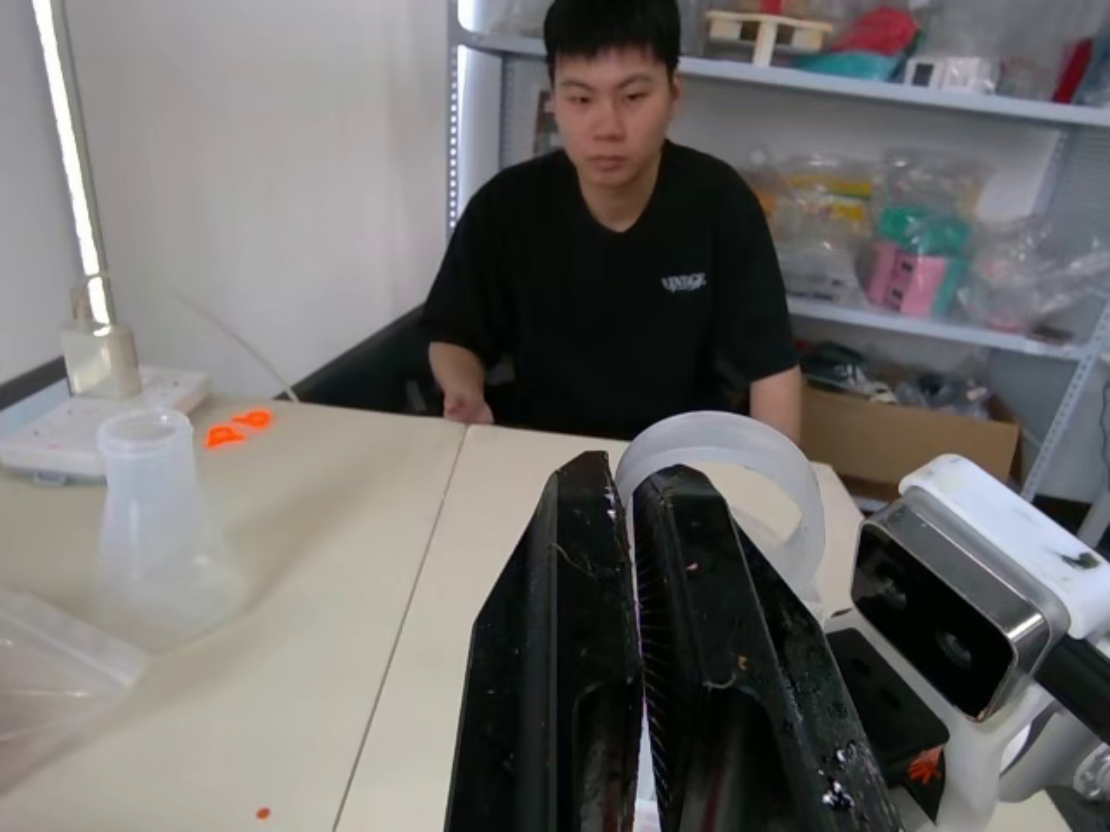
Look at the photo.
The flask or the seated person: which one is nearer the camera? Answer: The flask is closest.
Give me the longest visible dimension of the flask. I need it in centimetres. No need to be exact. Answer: It measures roughly 14 centimetres.
